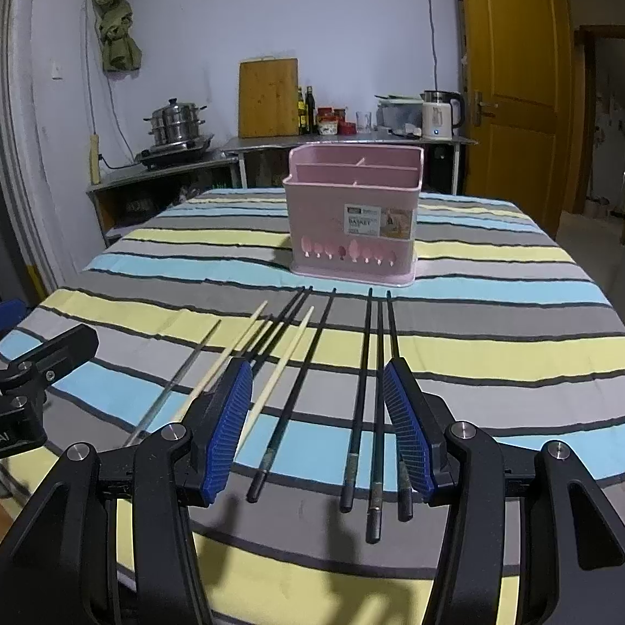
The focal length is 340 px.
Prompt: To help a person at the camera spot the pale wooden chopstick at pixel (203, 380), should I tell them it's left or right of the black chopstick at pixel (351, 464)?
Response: left

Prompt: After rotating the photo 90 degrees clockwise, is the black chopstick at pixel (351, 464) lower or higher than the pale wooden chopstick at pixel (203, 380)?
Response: lower

